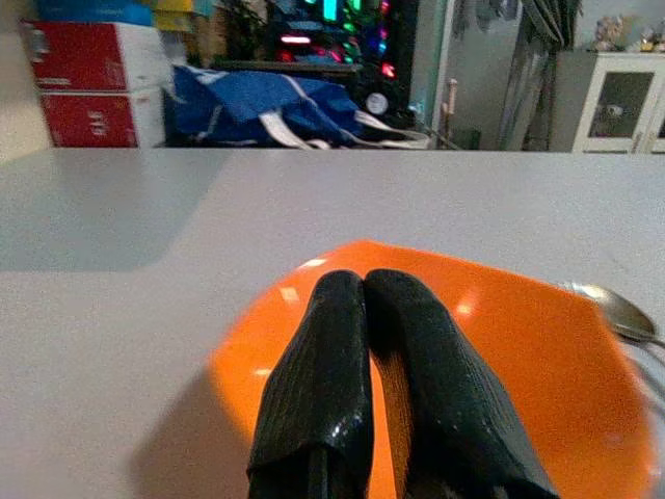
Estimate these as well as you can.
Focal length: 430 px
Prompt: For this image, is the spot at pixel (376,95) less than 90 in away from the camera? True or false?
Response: true

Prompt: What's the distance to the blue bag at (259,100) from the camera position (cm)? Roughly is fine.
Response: about 78 cm

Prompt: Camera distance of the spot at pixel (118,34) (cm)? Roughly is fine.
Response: about 65 cm

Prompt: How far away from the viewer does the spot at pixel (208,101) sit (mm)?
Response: about 781 mm

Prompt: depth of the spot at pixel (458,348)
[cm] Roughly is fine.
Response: about 7 cm

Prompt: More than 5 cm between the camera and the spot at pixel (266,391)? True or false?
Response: true

